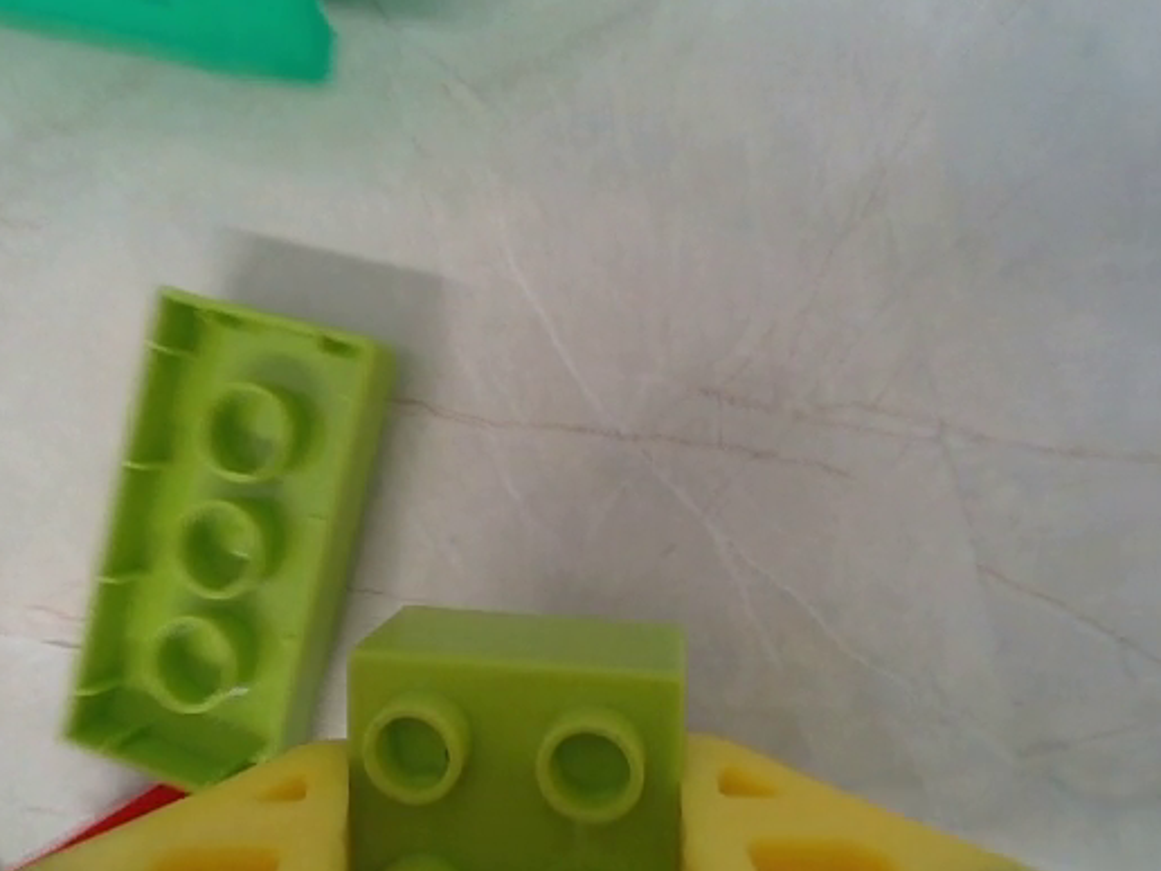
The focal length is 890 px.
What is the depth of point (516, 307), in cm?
12.0
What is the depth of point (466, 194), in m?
0.121
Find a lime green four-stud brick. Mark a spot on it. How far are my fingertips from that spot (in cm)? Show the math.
Where the fingertips would meet: pixel (512, 793), depth ≈ 9.3 cm
Lime green four-stud brick: pixel (514, 820), depth ≈ 7.5 cm
Forward = object depth − fingertip depth = 7.5 − 9.3 = -1.8 cm
Right of the fingertips ≈ 0.0 cm
Down from the fingertips ≈ -0.4 cm
Straight-line distance = √(forward² + right² + down²) = √((-1.8)² + 0.0² + (-0.4)²) = 1.8 cm
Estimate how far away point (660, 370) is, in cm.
11.5
